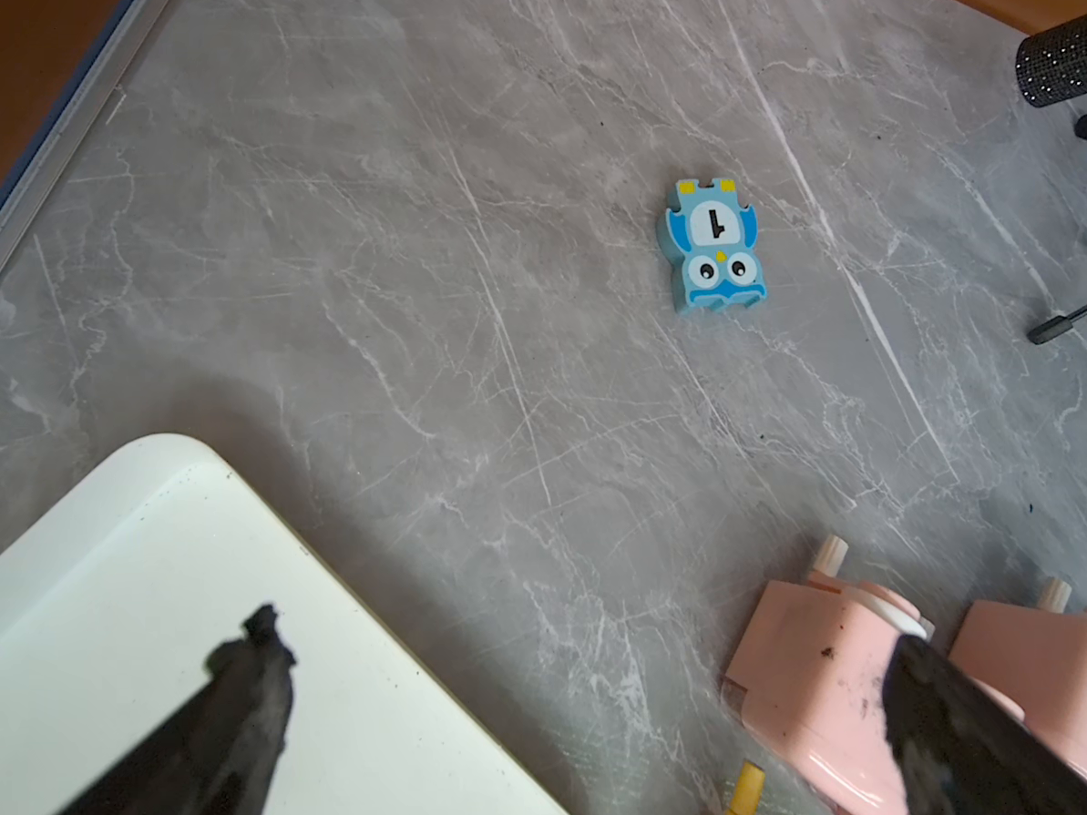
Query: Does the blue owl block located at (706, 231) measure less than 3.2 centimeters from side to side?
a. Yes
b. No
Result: b.
